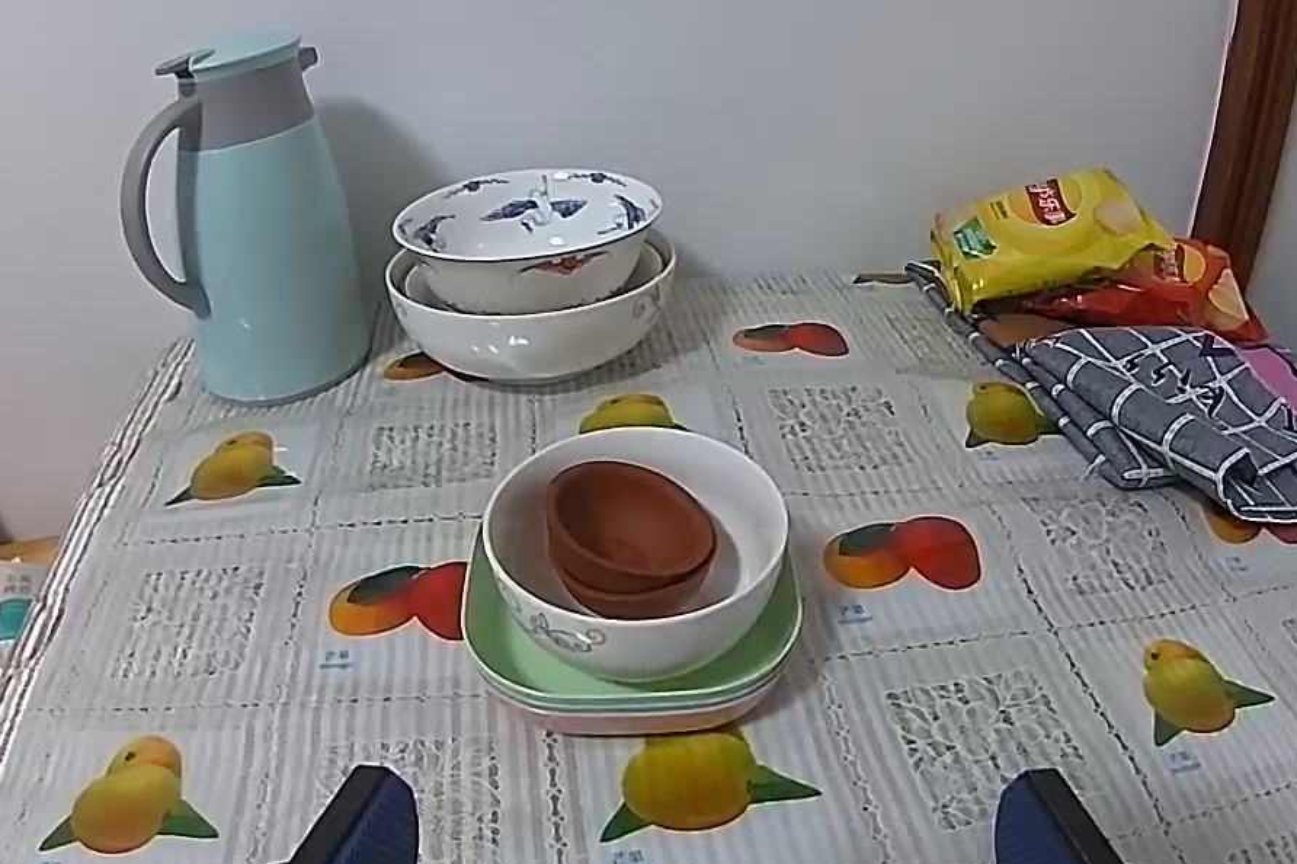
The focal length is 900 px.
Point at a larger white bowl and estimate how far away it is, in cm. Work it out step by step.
Pixel: (515, 349)
Edge pixels: (400, 323), (665, 304)
Span in pixels = √((665 − 400)² + (323 − 304)²) = 266 px
True span ≈ 16.8 cm
Depth = focal length × true span / span in pixels = 900 × 16.8 / 266 = 56.8 cm
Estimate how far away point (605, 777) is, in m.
0.35
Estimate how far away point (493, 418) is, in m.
0.54
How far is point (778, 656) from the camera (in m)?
0.35
